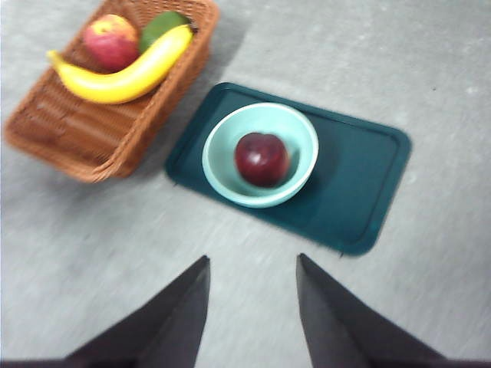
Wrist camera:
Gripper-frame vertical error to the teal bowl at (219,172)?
Move the gripper 0.053 meters down.
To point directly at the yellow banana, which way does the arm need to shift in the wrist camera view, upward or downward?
Move up in the image.
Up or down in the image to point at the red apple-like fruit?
Move the hand up.
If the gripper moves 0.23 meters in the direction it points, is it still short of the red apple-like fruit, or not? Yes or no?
Yes.
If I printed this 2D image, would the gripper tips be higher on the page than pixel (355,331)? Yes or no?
Yes.
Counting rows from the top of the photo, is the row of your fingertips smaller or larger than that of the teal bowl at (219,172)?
The row number is larger for the fingertips.
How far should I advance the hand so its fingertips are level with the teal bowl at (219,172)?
0.249 meters more.
